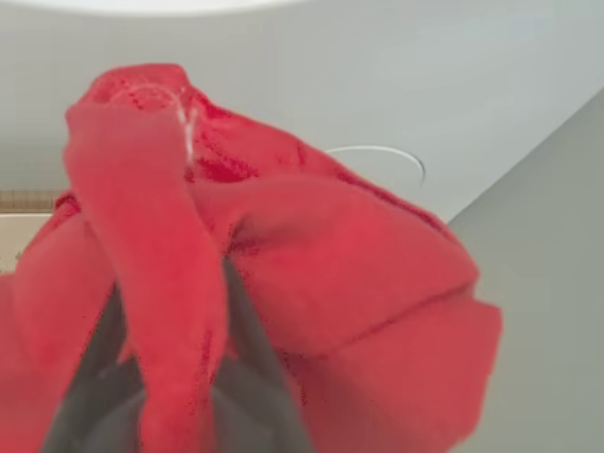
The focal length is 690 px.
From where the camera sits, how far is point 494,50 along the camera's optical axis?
38.8 cm

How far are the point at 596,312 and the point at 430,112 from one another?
31.6 cm

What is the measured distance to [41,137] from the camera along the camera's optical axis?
1.292 feet

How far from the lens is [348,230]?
13.0 centimetres

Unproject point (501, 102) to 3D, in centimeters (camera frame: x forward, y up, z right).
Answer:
(43.3, 7.3, 11.6)

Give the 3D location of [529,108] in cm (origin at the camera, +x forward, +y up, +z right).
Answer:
(44.3, 7.1, 13.5)

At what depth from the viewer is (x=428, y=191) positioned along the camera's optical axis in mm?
522

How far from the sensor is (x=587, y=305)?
0.647 meters

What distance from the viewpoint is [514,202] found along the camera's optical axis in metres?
0.679

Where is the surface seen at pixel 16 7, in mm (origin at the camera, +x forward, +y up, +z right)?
(307, 103, -134)

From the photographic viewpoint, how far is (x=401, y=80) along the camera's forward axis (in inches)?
15.66

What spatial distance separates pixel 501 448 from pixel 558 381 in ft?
0.279

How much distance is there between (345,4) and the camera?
1.114ft

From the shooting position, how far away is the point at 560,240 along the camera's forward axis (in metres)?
0.674
